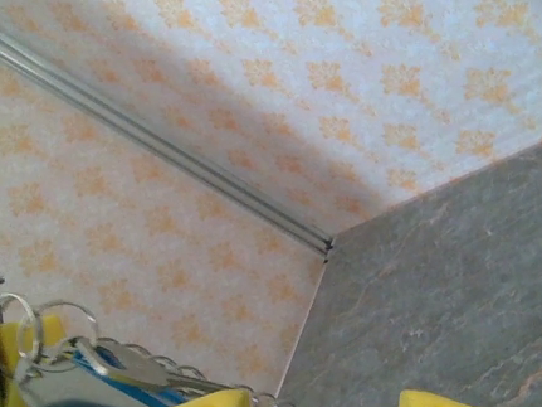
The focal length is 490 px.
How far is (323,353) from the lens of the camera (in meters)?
0.702

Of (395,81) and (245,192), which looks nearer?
(395,81)

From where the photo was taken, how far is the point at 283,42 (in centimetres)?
58.2

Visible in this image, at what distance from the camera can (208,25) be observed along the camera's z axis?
614 mm

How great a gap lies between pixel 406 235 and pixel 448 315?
0.609 ft

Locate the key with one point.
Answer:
[141,369]

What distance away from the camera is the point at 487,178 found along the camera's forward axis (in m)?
0.580

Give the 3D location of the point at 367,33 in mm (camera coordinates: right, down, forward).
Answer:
(103, -179, 520)

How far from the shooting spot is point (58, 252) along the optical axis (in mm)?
776

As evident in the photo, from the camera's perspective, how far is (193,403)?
0.082 metres

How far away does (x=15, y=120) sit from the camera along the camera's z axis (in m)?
0.804

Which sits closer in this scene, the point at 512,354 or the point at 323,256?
the point at 512,354

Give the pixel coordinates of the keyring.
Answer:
(38, 323)

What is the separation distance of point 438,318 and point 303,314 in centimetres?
41.9

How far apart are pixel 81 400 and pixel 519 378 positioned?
1.236 feet

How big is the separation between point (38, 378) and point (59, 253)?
2.261 ft

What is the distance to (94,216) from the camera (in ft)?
2.664

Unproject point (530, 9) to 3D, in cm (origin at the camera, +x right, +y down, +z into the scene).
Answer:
(23.0, -17.2, 42.0)
